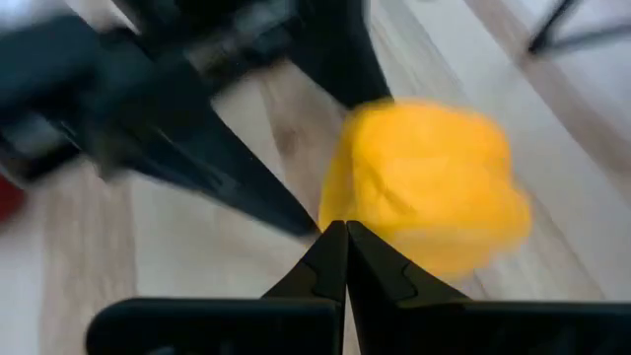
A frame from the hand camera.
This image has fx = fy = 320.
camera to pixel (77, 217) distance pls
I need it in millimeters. Looks like 176 millimeters.
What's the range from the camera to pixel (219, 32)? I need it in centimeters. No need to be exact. Maybe 13 centimeters.
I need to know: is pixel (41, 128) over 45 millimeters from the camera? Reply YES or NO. YES
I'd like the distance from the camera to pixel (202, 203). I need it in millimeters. I'd say 179 millimeters.
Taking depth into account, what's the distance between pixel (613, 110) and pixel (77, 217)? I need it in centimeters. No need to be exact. 33 centimeters or so.
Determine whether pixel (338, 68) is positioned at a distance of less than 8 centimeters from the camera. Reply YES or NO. NO
